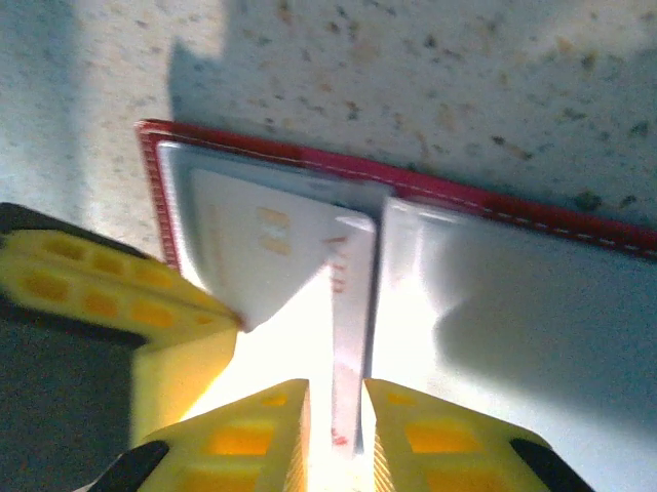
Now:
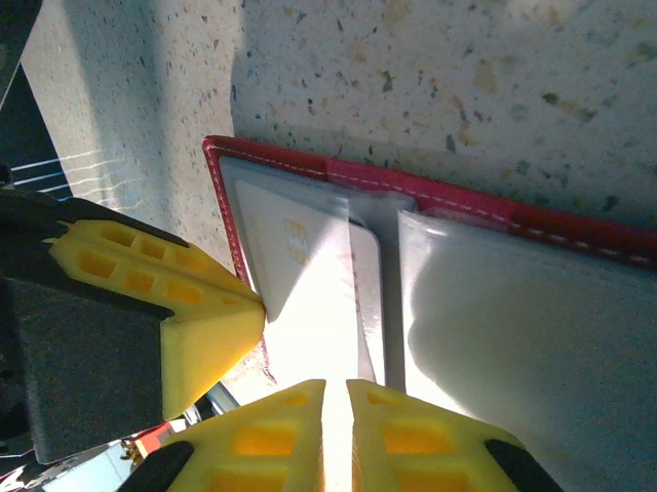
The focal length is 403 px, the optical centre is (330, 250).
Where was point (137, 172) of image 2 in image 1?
[31, 175]
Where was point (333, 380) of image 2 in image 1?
hidden
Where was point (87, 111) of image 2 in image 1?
out of view
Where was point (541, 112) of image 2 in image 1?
[491, 150]
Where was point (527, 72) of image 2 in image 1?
[480, 118]
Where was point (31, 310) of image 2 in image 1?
out of view
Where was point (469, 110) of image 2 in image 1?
[430, 143]
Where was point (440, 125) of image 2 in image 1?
[403, 153]
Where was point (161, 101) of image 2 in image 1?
[75, 102]
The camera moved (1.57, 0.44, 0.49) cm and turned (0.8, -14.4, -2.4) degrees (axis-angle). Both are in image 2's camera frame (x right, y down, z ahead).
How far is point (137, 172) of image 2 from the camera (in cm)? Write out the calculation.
In image 1: (31, 175)
Lens distortion: small
Corrected for the turn = (31, 175) rotated by (-0.8, 14.4, 2.4) degrees = (169, 181)
Shift in x = 169 - 137 = 32 px
Pixels from centre = 169 - 330 = -161 px
Depth = (focal length · move right - pixels from centre · move ahead) / shift = (403 · 1.57 - (-161) · 0.49) / 32 = (632.71 - (-78.89)) / 32 = 711.6 / 32 = 22.2 cm
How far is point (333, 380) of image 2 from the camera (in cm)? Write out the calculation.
In image 1: hidden, so can't triangulate
Estimated depth ≈ 11.9 cm
